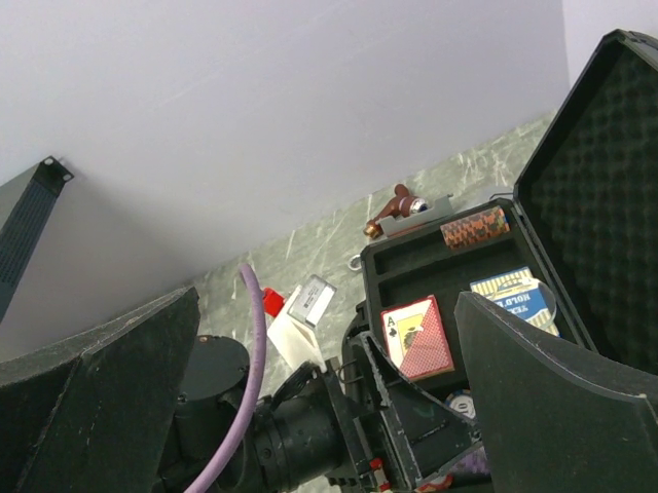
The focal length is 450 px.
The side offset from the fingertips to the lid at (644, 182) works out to 27.4 centimeters right.
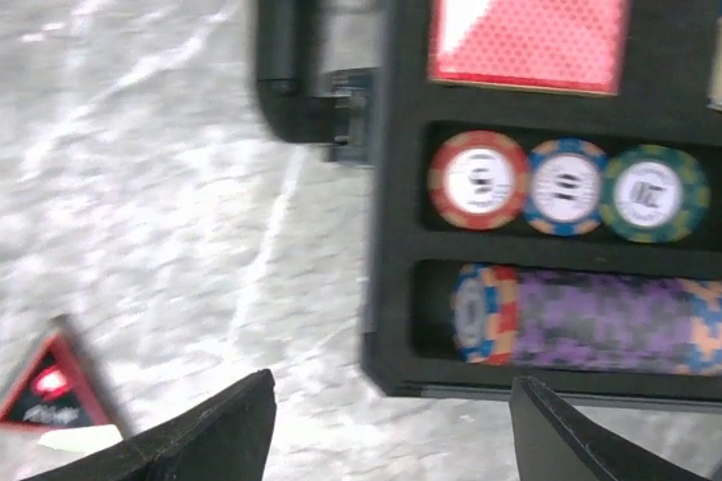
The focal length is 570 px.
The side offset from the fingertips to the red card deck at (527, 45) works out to 4.6 centimeters right.
